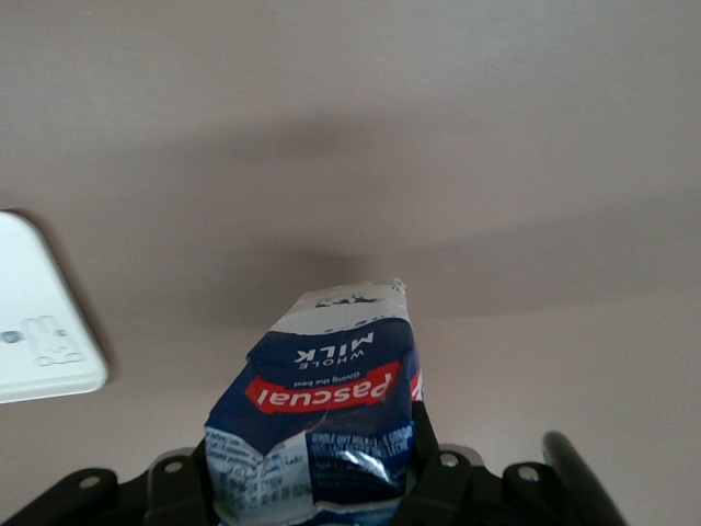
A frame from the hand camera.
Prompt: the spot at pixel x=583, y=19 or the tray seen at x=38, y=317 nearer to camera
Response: the spot at pixel x=583, y=19

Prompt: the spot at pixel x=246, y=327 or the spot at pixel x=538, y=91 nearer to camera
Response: the spot at pixel x=538, y=91

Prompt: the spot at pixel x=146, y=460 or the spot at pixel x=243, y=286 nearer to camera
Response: the spot at pixel x=243, y=286

